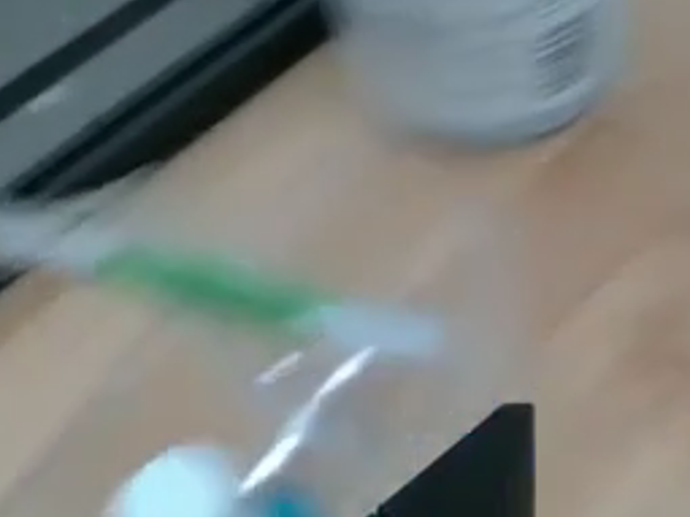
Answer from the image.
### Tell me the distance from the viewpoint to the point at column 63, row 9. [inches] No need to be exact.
70

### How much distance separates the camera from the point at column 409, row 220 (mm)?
313

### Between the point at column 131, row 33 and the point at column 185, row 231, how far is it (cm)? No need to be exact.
145

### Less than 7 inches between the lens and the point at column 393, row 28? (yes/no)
no

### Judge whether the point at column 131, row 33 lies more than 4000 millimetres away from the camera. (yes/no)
no

